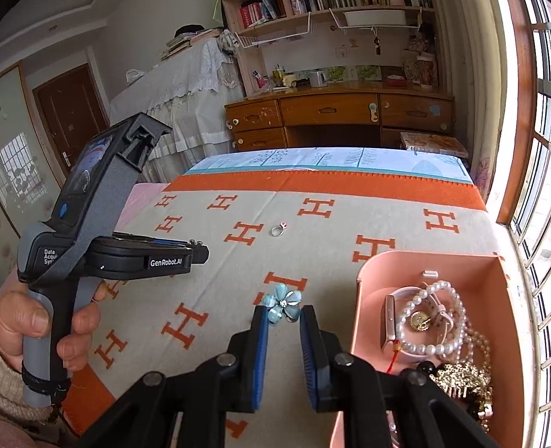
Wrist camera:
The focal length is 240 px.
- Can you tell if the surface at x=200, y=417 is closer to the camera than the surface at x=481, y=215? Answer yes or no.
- Yes.
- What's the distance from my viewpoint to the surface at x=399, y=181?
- Somewhere near 35.4 centimetres.
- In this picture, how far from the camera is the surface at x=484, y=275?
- Depth: 15.4 centimetres.
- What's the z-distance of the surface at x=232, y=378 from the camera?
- Approximately 6.6 centimetres.
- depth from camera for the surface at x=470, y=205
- 27.1 centimetres, roughly.
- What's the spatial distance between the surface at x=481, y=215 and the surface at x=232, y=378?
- It's about 35.9 centimetres.
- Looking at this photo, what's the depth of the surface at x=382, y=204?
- It's about 31.6 centimetres away.
